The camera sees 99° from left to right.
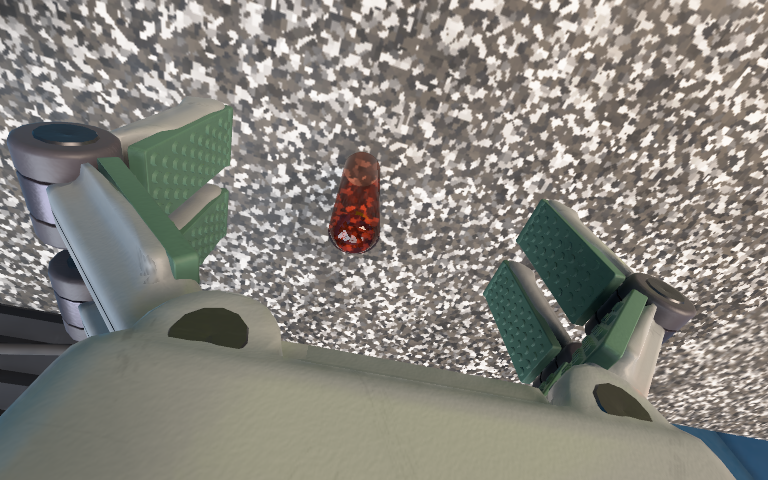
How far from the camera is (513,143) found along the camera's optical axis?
0.689 feet

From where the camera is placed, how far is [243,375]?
3.3 centimetres

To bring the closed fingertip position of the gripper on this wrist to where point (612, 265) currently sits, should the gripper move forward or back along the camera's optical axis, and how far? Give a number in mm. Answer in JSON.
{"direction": "back", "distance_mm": 37}

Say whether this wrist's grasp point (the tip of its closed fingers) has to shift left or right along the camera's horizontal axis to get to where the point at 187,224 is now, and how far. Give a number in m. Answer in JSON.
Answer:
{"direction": "left", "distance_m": 0.057}

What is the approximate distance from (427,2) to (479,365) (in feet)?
1.010

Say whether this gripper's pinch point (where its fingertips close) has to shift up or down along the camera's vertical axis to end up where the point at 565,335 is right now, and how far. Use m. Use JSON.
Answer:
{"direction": "down", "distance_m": 0.041}

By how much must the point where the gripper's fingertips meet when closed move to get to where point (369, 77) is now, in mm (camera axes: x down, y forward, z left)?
(-83, 60, 7)

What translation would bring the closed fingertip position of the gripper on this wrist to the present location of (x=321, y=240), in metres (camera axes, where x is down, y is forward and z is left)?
(0.010, 0.121, 0.046)

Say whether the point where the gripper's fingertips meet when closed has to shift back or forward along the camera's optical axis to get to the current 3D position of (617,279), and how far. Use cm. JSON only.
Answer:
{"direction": "back", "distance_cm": 4.1}

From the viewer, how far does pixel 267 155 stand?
213mm

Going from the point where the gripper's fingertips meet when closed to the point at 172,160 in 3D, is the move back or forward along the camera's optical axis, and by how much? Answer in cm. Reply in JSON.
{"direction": "back", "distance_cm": 5.0}

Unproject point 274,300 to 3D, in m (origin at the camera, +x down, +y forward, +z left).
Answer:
(0.052, 0.283, 0.094)

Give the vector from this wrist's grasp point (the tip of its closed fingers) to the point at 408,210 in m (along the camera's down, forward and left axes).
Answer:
(-0.012, 0.107, -0.019)

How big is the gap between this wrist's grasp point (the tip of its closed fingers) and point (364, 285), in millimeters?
154

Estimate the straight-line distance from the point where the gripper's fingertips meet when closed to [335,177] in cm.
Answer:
10.3

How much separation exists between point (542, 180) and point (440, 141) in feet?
0.251

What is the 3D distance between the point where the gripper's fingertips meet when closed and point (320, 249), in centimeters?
13.5

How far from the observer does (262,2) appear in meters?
0.169

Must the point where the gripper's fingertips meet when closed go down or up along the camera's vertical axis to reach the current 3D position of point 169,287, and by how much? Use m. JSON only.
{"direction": "down", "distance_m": 0.016}

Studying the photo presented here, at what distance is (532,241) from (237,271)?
0.225m
